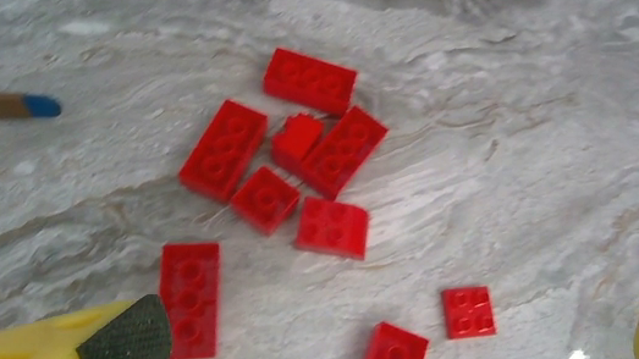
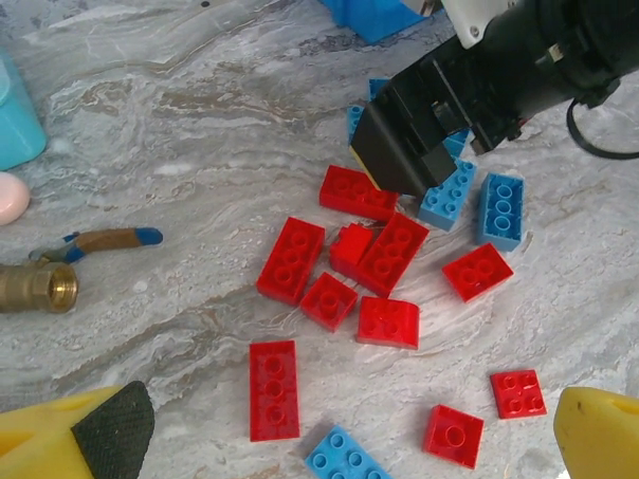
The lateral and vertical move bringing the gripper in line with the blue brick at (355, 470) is 0.005 metres right and 0.168 metres down.
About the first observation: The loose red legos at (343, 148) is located 0.247 metres from the end effector's fingertips.
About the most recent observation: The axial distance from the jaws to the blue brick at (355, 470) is 0.111 metres.
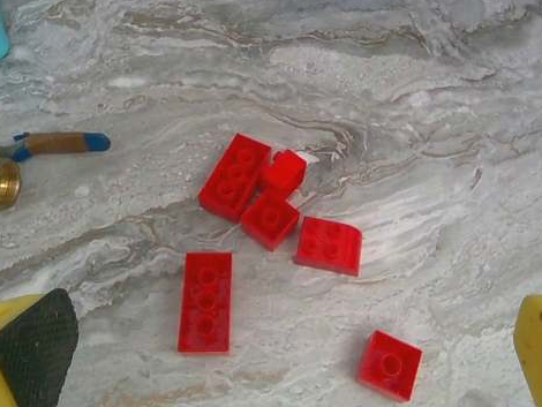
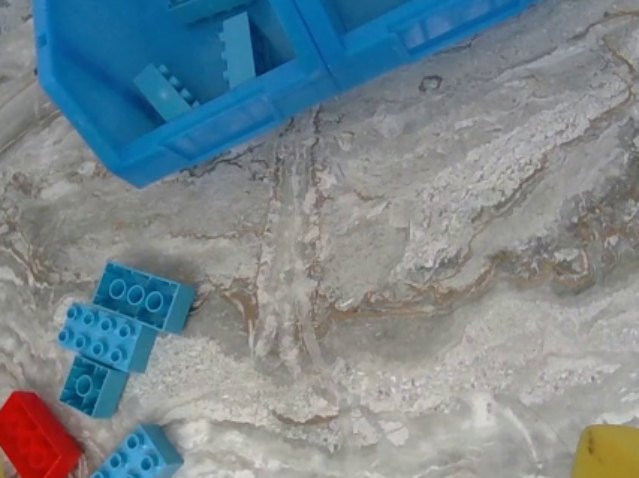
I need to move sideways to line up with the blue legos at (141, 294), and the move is 0.093 metres left.
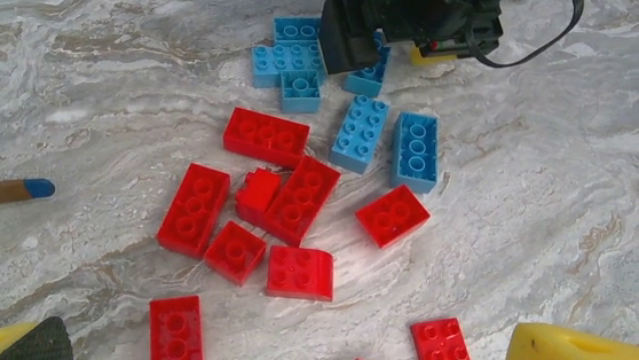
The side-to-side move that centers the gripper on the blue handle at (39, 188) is 0.180 metres left.
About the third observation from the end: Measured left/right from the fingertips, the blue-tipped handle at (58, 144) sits 0.187 metres left.
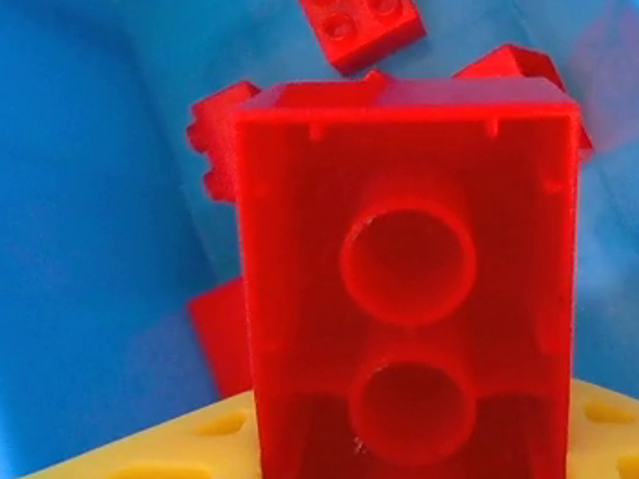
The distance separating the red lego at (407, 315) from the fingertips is 0.037 metres.
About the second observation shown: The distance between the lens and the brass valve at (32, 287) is 0.291 metres.
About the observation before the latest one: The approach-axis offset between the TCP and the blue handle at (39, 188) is 0.224 metres.
